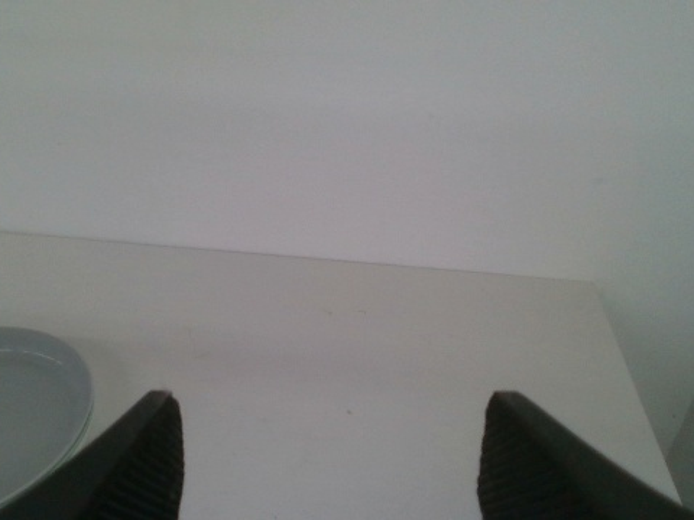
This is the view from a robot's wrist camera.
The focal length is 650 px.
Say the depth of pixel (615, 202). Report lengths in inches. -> 24.9 inches
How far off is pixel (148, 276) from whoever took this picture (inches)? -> 25.3 inches
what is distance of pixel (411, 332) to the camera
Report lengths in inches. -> 23.3 inches
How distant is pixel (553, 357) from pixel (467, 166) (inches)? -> 7.4 inches
